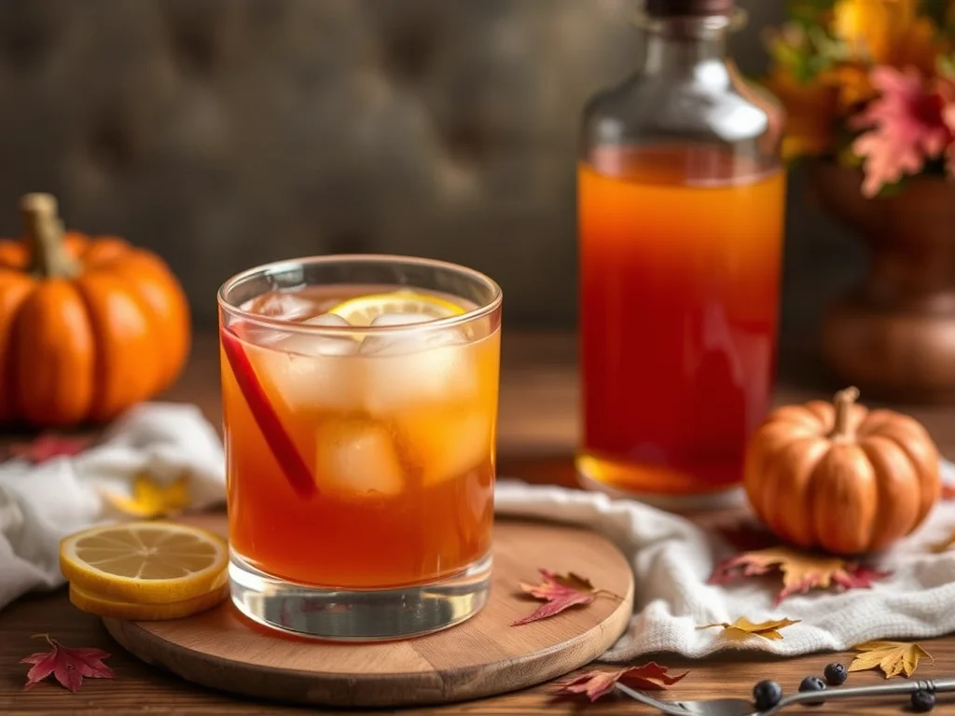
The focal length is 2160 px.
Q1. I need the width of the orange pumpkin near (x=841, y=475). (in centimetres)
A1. 6.6 centimetres

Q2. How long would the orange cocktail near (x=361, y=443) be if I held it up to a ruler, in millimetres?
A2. 116 millimetres

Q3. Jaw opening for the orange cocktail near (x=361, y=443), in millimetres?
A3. 81 millimetres

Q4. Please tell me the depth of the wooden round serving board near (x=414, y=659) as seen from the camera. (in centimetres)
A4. 64.5 centimetres

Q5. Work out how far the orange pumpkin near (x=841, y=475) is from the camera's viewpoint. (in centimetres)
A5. 72.6 centimetres

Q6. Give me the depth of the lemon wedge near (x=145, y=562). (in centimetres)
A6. 68.6 centimetres

